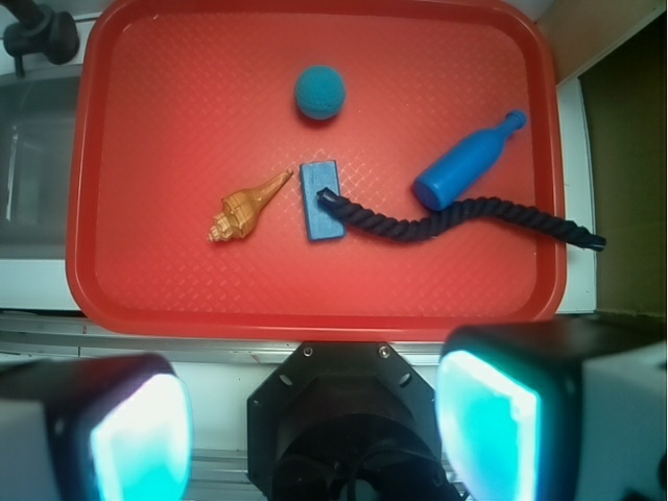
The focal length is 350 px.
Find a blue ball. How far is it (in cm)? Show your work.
Pixel: (320, 92)
Edge pixels: (320, 66), (320, 120)
Span in the image = 120 - 66 = 54 px
Actual span ≈ 4.1 cm
Depth = focal length × actual span / span in the image = 350 × 4.1 / 54 = 26.6 cm
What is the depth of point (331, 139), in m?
0.29
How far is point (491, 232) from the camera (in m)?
0.29
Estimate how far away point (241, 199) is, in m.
0.27
